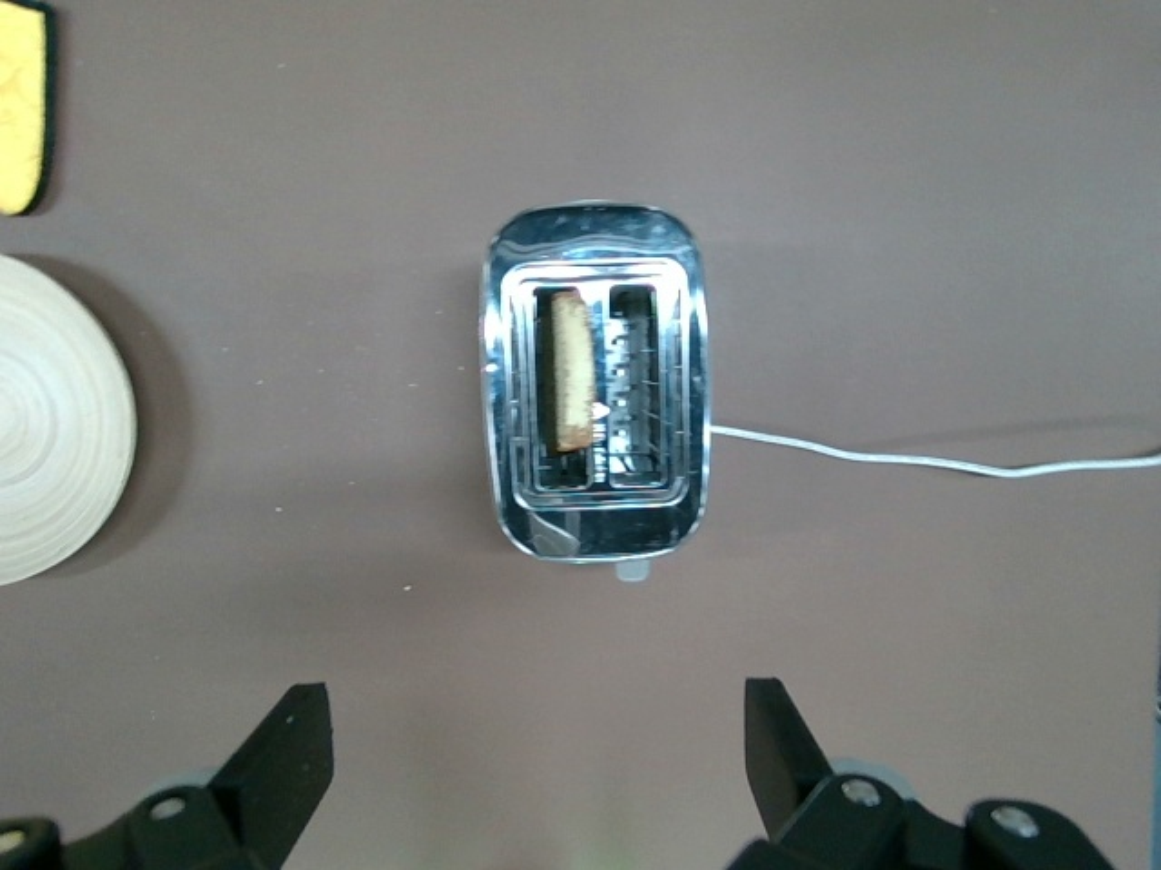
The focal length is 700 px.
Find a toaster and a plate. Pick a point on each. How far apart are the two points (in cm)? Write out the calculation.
Toaster: at (594, 343), depth ≈ 47.7 cm
Plate: at (66, 390), depth ≈ 62.7 cm
Difference across the image ≈ 47.5 cm
Depth difference = 62.7 − 47.7 = 15.0 cm
Distance = √(difference across the image² + depth difference²) = √(47.5² + 15.0²) = 49.8 cm
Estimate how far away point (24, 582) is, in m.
0.669
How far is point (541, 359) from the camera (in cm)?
48.5
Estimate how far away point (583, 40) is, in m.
0.626
